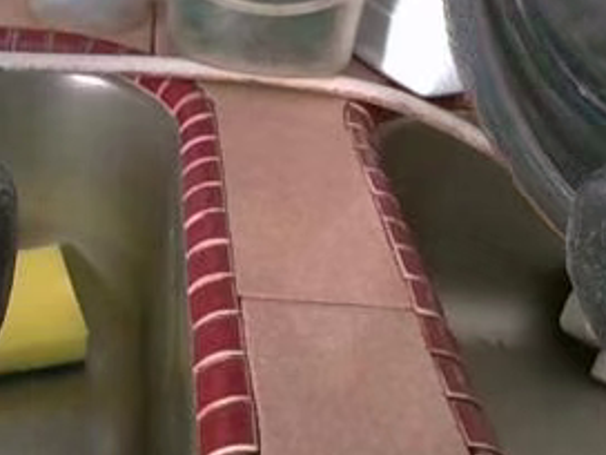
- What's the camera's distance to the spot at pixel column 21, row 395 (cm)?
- Roughly 46.5 cm.
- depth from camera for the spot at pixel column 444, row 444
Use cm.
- I'd say 27.7 cm.
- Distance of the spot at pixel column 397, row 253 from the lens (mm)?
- It's about 357 mm away.
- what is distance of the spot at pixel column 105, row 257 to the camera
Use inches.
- Around 19.6 in.
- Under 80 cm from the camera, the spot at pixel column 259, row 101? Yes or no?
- Yes
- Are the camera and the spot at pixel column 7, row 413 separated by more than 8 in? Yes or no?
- Yes
